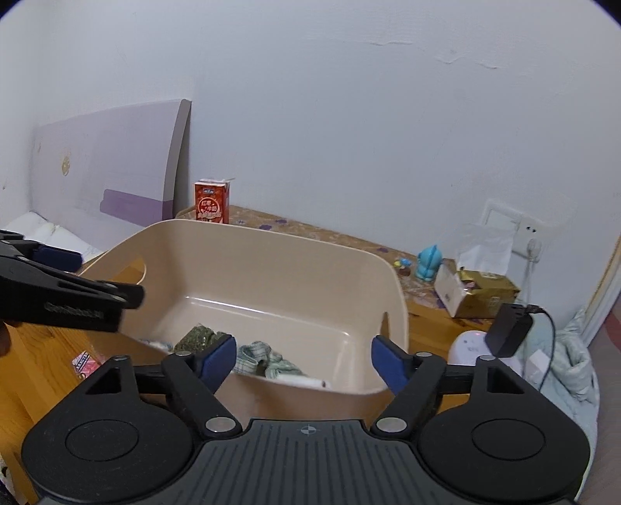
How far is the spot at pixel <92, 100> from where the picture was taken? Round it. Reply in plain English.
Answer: 0.79 m, roughly.
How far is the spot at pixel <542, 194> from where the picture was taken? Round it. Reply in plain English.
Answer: 0.46 m, roughly.
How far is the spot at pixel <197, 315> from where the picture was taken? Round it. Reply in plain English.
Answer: 0.37 m, roughly.
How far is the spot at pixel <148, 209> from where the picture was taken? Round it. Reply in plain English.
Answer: 0.74 m, roughly.
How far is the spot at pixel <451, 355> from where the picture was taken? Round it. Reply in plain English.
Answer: 0.34 m, roughly.
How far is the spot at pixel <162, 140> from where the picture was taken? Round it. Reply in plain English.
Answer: 0.67 m, roughly.
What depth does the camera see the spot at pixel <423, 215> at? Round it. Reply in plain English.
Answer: That's 0.59 m.
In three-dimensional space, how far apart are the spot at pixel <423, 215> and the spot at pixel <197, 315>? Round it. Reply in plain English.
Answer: I'd say 0.49 m.
